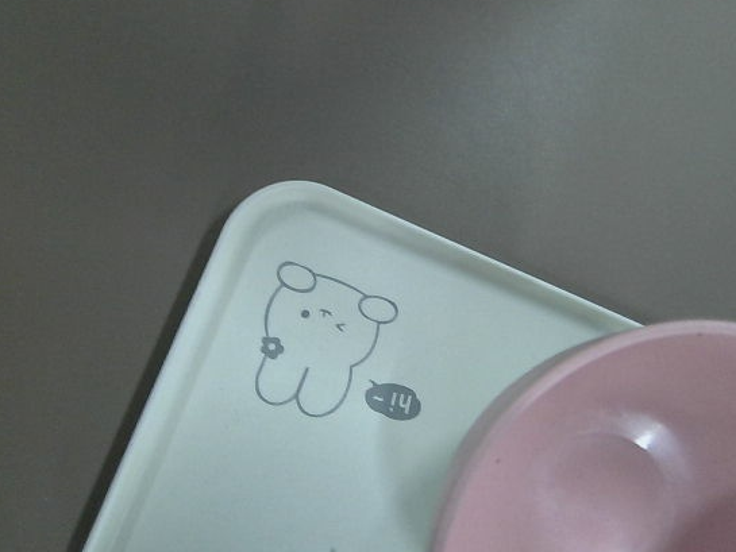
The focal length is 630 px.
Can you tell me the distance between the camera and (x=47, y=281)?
26.0 cm

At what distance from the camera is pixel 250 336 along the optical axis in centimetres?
28.0

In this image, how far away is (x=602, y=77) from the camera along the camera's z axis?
323 mm

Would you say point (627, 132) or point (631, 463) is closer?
point (631, 463)

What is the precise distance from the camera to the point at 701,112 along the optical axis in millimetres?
339

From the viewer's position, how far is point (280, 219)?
0.922ft

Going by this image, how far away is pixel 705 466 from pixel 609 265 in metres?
0.134

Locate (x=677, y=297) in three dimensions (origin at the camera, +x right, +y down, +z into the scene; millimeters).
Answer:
(168, 12, 338)

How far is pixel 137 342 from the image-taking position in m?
0.269

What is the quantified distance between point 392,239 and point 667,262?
0.513 feet

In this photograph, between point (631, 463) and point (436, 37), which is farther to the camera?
point (436, 37)

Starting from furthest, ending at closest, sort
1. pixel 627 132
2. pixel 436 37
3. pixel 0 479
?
pixel 627 132
pixel 436 37
pixel 0 479

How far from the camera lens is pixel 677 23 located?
334mm

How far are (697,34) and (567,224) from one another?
133mm

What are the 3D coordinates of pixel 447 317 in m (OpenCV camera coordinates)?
(0.038, 0.020, 0.303)

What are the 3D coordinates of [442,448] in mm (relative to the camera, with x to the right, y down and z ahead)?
(36, 83, 304)

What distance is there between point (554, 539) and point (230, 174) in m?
0.194

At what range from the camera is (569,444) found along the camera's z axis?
21.6 cm

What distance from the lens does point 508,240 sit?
1.023ft

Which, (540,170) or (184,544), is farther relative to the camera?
(540,170)

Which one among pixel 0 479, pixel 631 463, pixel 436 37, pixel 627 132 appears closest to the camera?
pixel 631 463

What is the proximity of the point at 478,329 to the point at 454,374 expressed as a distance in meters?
0.025

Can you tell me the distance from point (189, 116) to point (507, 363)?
0.618ft
